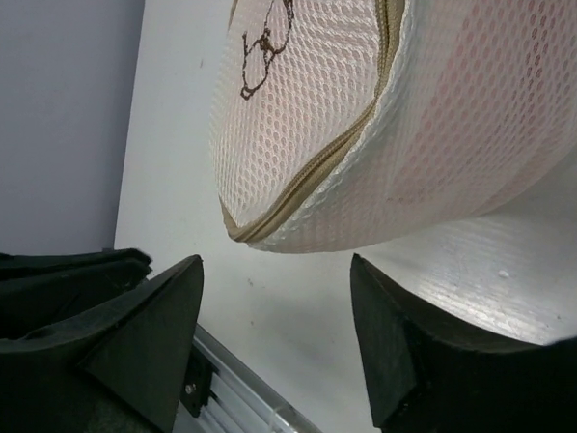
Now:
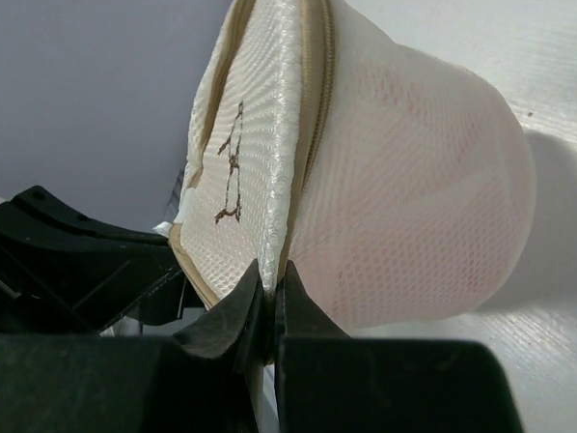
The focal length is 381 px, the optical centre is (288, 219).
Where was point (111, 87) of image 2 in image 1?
[7, 180]
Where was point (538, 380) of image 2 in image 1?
hidden
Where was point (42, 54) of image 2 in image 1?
out of view
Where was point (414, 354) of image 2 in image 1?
on the gripper
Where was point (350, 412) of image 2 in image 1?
on the gripper
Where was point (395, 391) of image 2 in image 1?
on the gripper
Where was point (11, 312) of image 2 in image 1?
out of view
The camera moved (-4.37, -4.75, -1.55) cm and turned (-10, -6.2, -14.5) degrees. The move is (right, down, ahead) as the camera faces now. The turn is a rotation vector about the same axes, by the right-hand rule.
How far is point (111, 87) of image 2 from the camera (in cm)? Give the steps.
In image 1: (7, 180)
Lens distortion: small
Corrected for the turn = (7, 180) rotated by (10, 6.2, 14.5) degrees = (80, 53)
Disparity in y = 53 - 87 = -34 px
Pixels from centre = 53 - 219 = -166 px
Depth = (focal length * move down - pixels from centre * move ahead) / disparity = (381 * (-4.75) - (-166) * (-1.55)) / (-34) = (-1809.75 - 257.3) / (-34) = -2067.05 / (-34) = 60.8 cm
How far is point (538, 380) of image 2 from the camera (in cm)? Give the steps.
In image 1: hidden, so can't triangulate
Depth by eye: about 24.3 cm
